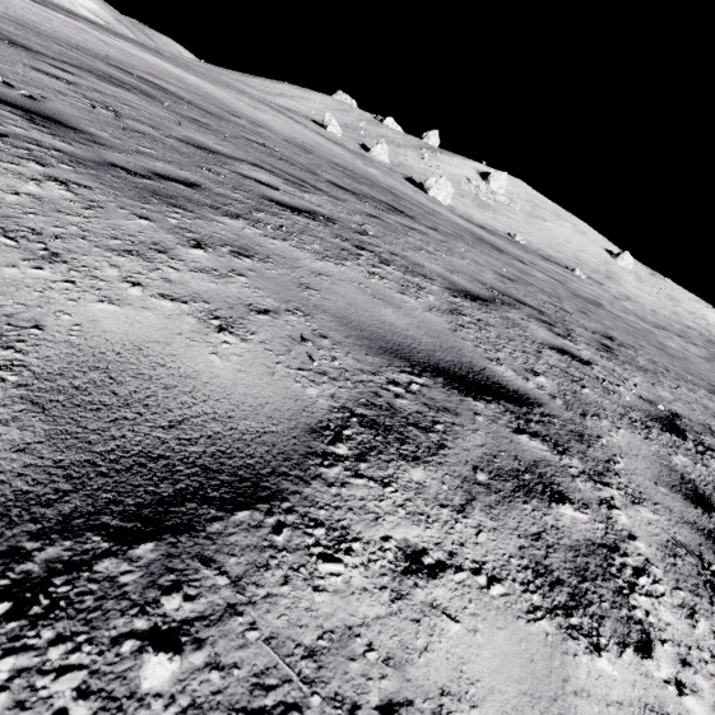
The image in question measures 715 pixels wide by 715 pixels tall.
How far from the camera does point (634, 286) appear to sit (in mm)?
57489

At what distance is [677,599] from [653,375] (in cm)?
500

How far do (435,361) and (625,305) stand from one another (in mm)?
36546

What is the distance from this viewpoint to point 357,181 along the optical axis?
39.7ft

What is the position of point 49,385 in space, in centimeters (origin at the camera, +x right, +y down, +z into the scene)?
(-81, 7, 109)

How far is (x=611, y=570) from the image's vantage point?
136 cm

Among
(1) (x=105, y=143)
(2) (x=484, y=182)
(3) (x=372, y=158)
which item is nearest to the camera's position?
(1) (x=105, y=143)

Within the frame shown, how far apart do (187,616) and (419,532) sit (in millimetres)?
635

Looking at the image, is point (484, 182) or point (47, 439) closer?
point (47, 439)

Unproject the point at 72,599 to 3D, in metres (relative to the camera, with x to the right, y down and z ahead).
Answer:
(-0.51, 0.43, 0.74)

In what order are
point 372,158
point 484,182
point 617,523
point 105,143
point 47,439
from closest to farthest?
1. point 47,439
2. point 617,523
3. point 105,143
4. point 372,158
5. point 484,182

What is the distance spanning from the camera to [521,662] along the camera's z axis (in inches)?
38.4

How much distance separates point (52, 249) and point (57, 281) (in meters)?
0.25

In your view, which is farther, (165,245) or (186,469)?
(165,245)

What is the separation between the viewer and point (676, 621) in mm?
1288

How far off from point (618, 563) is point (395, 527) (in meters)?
0.86

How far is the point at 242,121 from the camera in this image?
1197 centimetres

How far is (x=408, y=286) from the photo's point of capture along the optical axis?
3.55 m

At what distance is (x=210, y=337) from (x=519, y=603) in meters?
1.31

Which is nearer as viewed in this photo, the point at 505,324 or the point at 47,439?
the point at 47,439

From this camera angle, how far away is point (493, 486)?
1.48 meters

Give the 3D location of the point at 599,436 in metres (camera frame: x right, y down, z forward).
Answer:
(1.43, 0.46, 2.40)

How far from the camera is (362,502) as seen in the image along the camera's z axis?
118 cm
